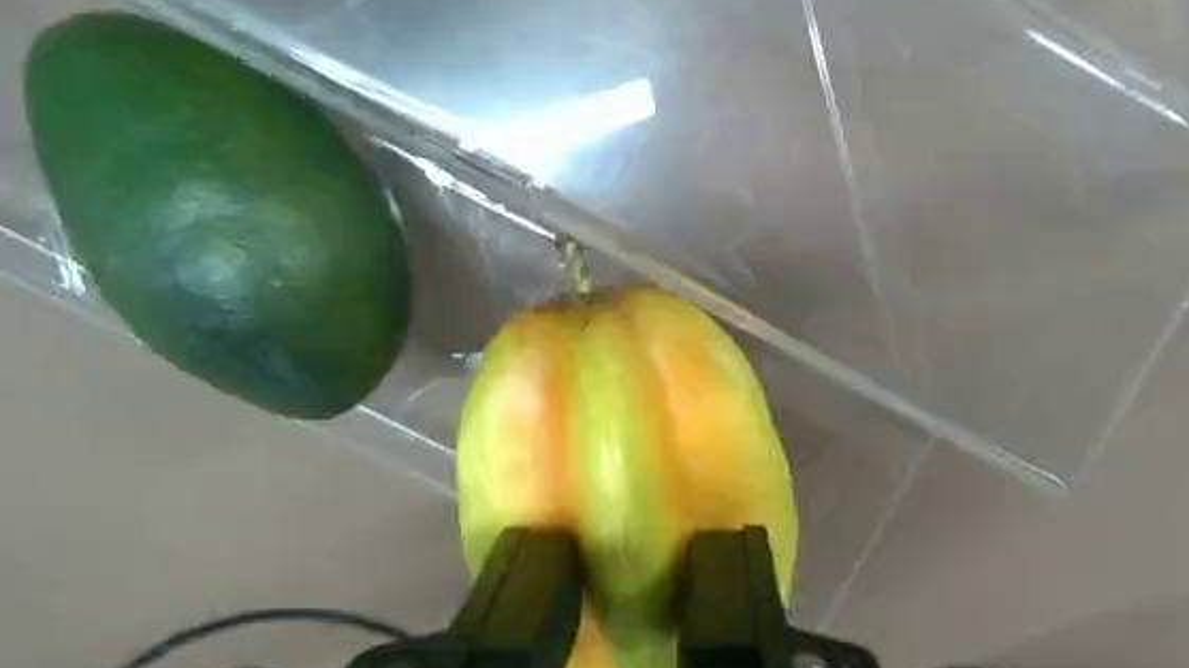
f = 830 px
Can you estimate how long the green fruit is? Answer: 8.3 cm
What width must the gripper clear to close on the green fruit? Answer: 5.6 cm
